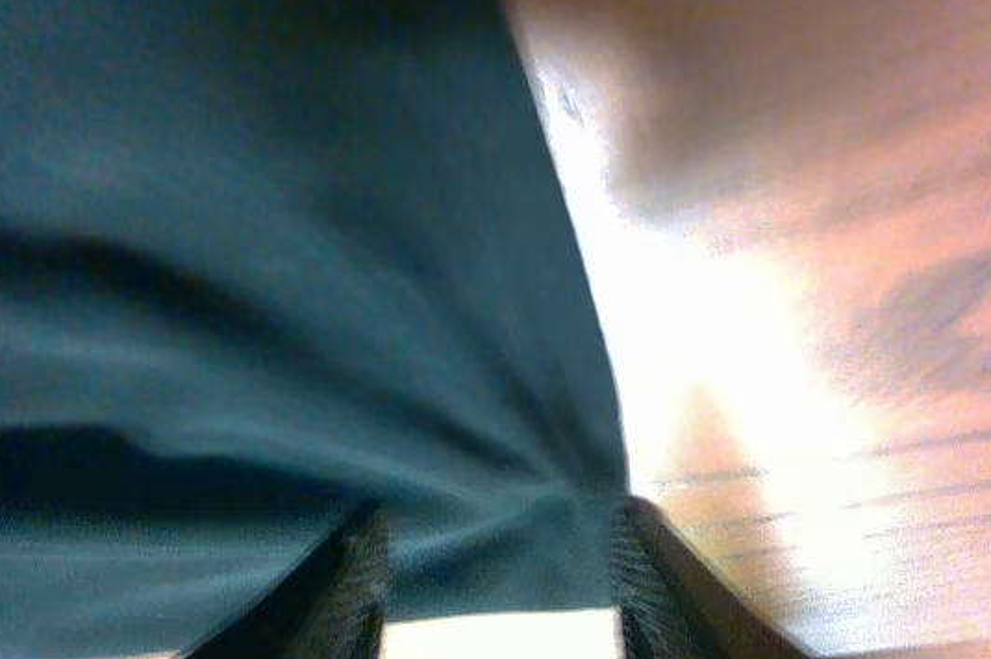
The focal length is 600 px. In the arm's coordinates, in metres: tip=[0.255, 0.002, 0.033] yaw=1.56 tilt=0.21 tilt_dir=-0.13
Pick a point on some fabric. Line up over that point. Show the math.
Fabric: pixel (256, 330)
Spot straight below the gripper: (506, 367)
Error right in the picture ~ -0.052 m
Error up in the picture ~ 0.009 m
Picture right, in the arm's axes = (cos(yaw), sin(yaw)) = (cos(1.56), sin(1.56)) = (0.011, 1.000)
Picture up, in the arm's axes = (-sin(yaw), cos(yaw)) = (-1.000, 0.011)
Move = error right * picture right + error up * picture up = -0.052 * (0.011, 1.000) + 0.009 * (-1.000, 0.011) = (-0.010, -0.052) m
Goal = tip + move = (0.255, 0.002) + (-0.010, -0.052) = (0.245, -0.050) m
Distance to move = sqrt((-0.010)**2 + (-0.052)**2) = 0.053 m
Lined up before moving (within 0.02 m)? 0.053 >= 0.02, so no
